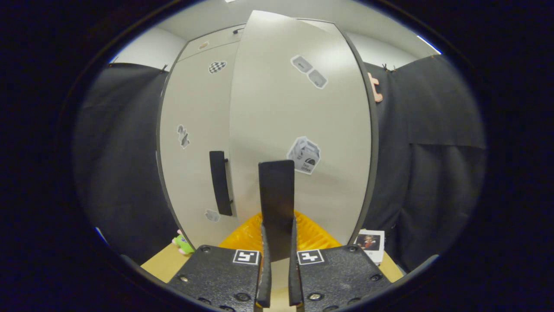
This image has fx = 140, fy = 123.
- closer to camera (the spot at pixel (165, 139) vs the small picture card @ (370, 242)): the spot at pixel (165, 139)
- the spot at pixel (160, 166) distance from lens: 277 mm
- nearer item, the spot at pixel (204, 128) vs the spot at pixel (374, 78): the spot at pixel (204, 128)
- farther-by the spot at pixel (215, 225) vs the spot at pixel (324, 154): 81 mm
- the spot at pixel (170, 153) distance to camera: 272 mm
